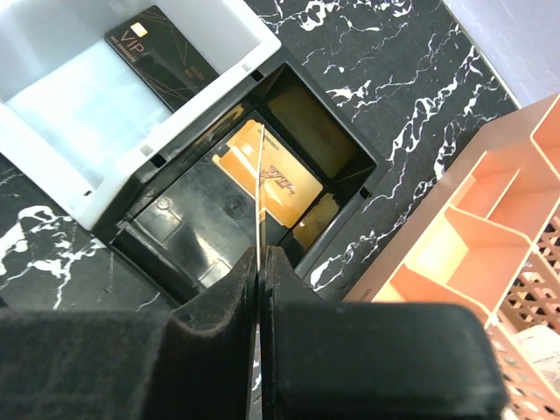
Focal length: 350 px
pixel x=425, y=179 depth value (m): 0.374
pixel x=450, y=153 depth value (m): 0.393
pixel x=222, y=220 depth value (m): 0.287
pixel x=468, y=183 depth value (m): 0.375
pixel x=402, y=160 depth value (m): 0.367
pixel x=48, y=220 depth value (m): 0.245
